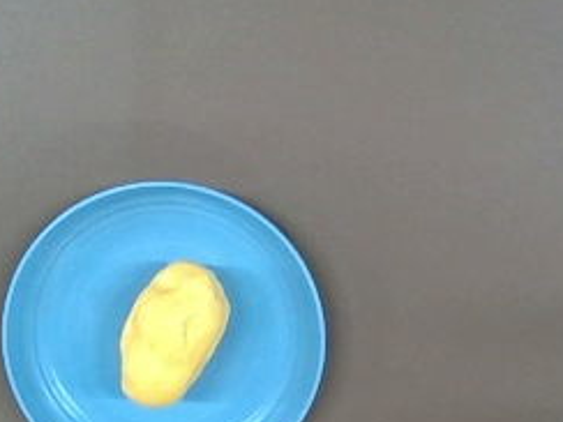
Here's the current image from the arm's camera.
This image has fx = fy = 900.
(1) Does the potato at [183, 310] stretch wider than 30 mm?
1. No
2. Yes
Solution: 2
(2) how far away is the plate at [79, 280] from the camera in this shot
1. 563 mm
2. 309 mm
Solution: 1
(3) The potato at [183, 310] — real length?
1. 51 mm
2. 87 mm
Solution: 2
